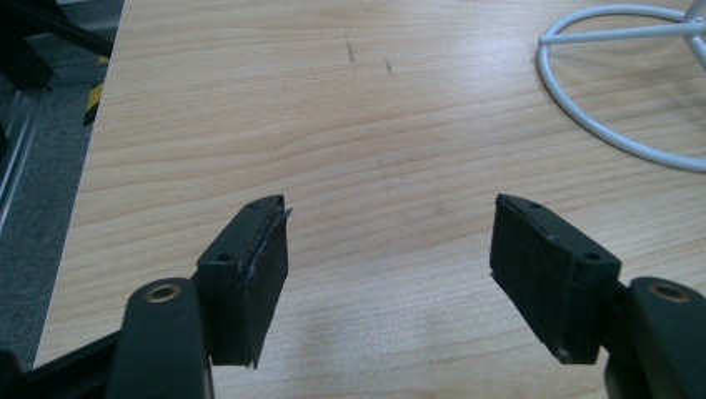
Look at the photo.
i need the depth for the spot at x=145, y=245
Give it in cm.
15.9 centimetres.
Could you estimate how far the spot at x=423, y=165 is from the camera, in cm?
17.8 centimetres.
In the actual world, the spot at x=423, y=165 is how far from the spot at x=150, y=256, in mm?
131 millimetres.
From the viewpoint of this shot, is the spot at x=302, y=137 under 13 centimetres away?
No.
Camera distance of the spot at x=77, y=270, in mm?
153 millimetres.
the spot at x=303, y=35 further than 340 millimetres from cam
No.
